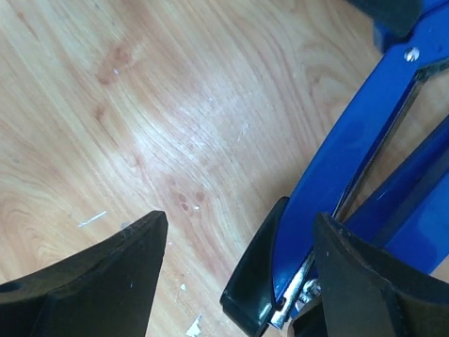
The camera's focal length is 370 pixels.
left or right of the gripper, the blue stapler?

right

Tool tip moves 0.02 meters along its heading. Still short of the blue stapler afterwards? Return a boolean.

False

